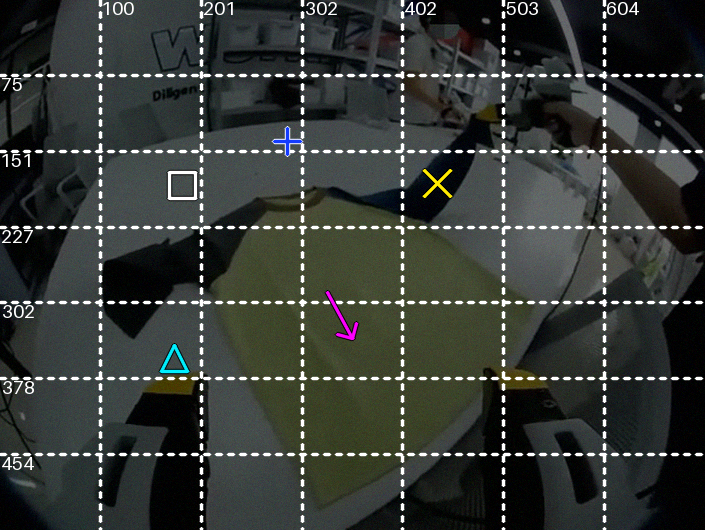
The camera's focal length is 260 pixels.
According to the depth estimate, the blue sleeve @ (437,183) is 443 mm from the camera.
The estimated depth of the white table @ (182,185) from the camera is 467 mm.
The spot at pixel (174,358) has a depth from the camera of 200 mm.
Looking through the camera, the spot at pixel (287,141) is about 770 mm away.
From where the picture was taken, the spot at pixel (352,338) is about 258 mm away.
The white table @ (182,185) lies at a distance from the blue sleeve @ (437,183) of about 539 mm.
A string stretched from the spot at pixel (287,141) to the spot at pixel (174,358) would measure 761 mm.
